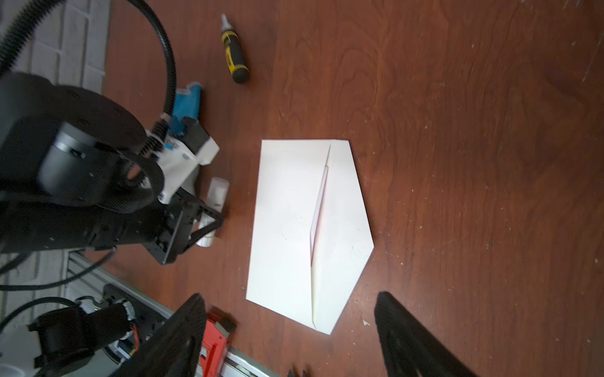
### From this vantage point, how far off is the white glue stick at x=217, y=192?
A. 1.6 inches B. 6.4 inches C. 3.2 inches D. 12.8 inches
D.

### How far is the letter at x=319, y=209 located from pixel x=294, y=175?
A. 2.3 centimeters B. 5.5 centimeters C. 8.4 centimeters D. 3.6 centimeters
B.

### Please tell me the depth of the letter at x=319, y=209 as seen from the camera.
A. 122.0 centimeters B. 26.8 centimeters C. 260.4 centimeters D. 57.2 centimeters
B.

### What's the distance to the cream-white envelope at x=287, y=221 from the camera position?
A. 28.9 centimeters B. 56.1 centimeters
A.

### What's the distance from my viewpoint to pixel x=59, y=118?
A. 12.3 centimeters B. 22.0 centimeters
A.

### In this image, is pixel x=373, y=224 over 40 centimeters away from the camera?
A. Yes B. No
B.

